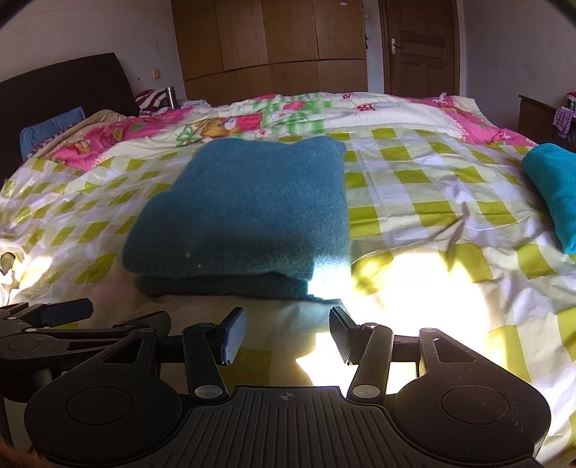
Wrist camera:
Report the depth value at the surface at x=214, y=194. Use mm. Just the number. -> 262
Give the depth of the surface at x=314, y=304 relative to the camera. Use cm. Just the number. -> 22.2
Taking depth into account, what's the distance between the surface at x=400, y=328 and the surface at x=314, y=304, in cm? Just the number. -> 7.5
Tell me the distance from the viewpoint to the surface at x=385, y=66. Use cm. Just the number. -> 212.4
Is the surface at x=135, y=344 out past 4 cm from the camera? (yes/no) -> yes
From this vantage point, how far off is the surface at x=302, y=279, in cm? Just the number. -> 21.2
